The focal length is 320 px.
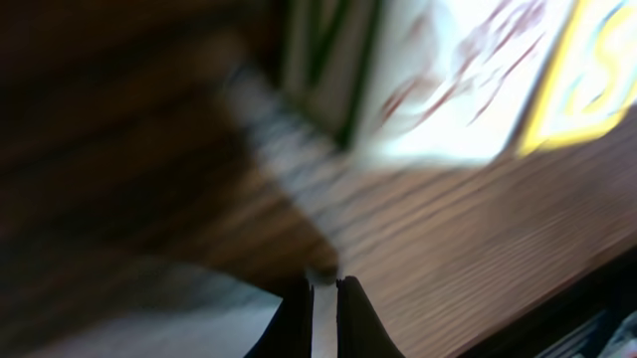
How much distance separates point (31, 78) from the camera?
0.047 meters

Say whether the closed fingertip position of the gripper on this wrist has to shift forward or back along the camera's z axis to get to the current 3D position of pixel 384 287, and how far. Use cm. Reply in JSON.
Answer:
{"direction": "forward", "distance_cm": 2.0}

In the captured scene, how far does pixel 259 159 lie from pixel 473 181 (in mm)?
74

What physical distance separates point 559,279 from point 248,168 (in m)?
0.214

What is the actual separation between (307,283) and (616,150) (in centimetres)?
15.0

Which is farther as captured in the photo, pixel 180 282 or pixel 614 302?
pixel 614 302

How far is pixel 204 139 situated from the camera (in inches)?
2.46

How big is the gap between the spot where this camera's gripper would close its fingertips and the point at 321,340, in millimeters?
31

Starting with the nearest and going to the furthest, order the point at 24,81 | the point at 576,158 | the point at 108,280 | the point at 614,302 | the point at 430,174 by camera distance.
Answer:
the point at 24,81 < the point at 108,280 < the point at 430,174 < the point at 576,158 < the point at 614,302

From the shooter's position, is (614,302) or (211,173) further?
(614,302)

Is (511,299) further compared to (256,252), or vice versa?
(511,299)

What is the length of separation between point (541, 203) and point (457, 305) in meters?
0.059

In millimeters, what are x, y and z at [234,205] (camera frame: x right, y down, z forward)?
(-19, 6, 72)

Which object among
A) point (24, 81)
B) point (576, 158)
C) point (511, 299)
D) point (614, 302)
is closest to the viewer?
point (24, 81)

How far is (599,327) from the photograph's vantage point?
209mm

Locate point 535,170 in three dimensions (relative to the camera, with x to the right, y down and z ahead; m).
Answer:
(0.081, -0.004, 0.120)

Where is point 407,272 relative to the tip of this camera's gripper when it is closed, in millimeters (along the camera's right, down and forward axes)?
(33, 0, 21)

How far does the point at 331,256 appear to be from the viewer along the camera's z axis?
95 millimetres

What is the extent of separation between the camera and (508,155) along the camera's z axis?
0.354ft

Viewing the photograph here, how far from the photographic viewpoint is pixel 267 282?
8.9 cm

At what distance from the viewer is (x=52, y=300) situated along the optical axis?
6.5 cm

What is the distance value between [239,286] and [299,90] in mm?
53

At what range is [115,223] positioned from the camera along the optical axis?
0.063 m

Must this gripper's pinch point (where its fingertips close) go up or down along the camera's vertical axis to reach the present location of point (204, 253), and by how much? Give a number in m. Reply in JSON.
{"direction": "up", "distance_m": 0.017}

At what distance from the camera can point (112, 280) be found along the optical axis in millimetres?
69

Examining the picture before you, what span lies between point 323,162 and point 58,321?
0.067 metres

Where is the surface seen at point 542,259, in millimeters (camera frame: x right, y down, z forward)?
(116, 41, 167)
